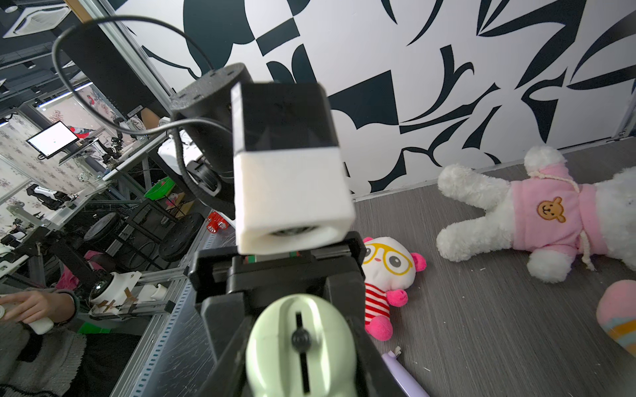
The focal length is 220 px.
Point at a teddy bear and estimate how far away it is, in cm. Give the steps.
Pixel: (551, 217)
Opposite edges: (536, 147), (536, 277)
Span in pixels = 277 - 147 = 130 px
Actual span: about 21.0 cm
Distance from the camera = focal length * actual span / span in pixels = 220 * 21.0 / 130 = 35.5 cm
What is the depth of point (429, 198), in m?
0.580
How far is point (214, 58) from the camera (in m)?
0.540
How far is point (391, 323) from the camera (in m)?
0.394
